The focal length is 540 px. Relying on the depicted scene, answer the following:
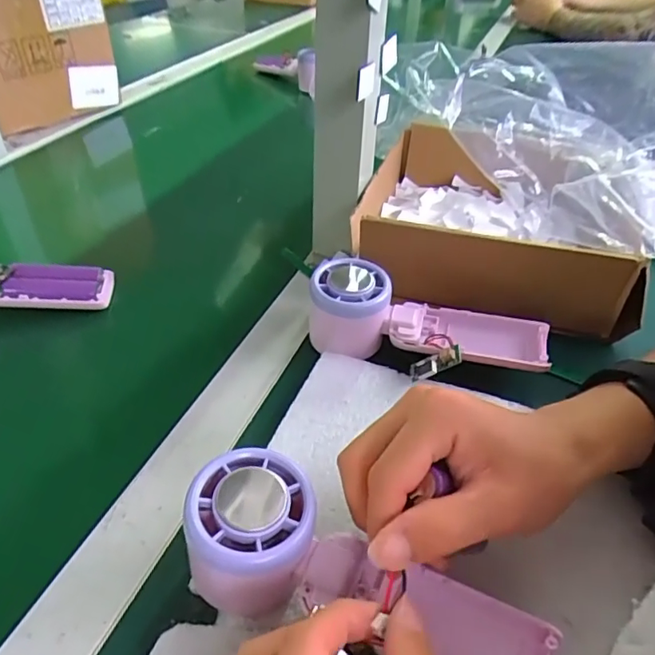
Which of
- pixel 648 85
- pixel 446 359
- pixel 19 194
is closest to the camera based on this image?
pixel 446 359

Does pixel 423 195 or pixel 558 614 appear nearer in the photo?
pixel 558 614

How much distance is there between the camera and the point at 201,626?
0.241m

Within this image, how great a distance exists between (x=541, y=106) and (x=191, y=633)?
0.469m

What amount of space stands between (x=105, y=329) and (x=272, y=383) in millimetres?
183

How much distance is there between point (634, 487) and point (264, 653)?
22.0cm

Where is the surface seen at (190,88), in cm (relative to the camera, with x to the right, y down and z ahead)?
(-24.2, -42.2, 94.6)

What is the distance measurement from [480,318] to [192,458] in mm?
218

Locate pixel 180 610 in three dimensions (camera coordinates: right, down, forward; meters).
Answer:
(-0.070, 0.135, 0.255)

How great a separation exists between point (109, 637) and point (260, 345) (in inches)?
8.11

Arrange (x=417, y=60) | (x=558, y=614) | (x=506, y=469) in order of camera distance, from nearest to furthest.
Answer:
(x=506, y=469), (x=558, y=614), (x=417, y=60)

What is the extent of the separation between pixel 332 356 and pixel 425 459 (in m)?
0.161

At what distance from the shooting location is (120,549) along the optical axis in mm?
278

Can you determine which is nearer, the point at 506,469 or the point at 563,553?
the point at 506,469

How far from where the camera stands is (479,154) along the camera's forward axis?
456mm

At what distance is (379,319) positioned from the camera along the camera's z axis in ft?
1.226

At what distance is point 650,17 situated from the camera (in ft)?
3.281

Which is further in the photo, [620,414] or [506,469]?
[620,414]

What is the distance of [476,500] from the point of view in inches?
8.34

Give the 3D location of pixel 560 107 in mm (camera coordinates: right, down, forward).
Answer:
(201, -190, 463)

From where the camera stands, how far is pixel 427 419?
0.225m

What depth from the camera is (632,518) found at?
0.935 ft

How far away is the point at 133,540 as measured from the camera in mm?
282
